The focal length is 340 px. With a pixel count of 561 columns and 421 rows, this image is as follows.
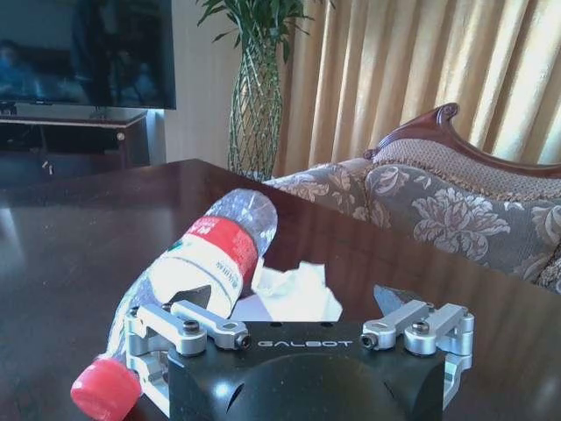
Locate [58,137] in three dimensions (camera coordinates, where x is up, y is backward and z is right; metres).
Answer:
(0.443, -2.002, -1.289)

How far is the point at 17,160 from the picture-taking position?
2011 mm

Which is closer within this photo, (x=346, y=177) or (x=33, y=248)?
(x=33, y=248)

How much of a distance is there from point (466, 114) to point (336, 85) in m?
0.859

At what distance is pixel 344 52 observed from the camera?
220.5 centimetres

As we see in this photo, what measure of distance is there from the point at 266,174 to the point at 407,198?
104.3cm

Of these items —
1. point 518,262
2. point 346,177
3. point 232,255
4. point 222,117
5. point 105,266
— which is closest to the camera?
point 232,255

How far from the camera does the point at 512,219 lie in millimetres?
1109

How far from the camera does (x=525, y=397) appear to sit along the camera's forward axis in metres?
0.212

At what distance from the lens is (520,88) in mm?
1637

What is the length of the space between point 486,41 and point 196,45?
5.966ft

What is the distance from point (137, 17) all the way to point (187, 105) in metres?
0.687

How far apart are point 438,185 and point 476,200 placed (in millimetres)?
134

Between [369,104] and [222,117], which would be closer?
[369,104]

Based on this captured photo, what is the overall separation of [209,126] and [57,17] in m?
1.158

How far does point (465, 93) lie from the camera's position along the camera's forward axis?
180.7 centimetres

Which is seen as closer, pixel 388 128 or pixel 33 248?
pixel 33 248

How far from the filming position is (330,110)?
2402mm

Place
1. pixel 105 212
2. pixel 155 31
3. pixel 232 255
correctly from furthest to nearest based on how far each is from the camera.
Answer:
pixel 155 31
pixel 105 212
pixel 232 255

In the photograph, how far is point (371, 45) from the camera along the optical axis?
208.5cm

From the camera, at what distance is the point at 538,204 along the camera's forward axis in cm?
109.3

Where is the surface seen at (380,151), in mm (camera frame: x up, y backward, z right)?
(284, -1590, 481)

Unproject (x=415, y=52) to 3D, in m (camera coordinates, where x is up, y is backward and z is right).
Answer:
(0.912, -1.938, 0.784)
